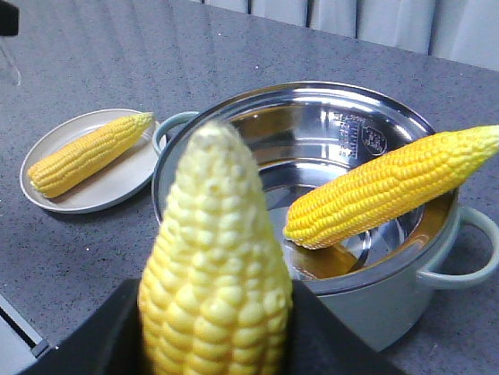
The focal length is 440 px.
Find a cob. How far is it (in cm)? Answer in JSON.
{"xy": [212, 296], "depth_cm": 8.9}
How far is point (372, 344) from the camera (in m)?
0.337
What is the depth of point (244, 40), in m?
0.778
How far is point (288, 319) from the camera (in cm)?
10.0
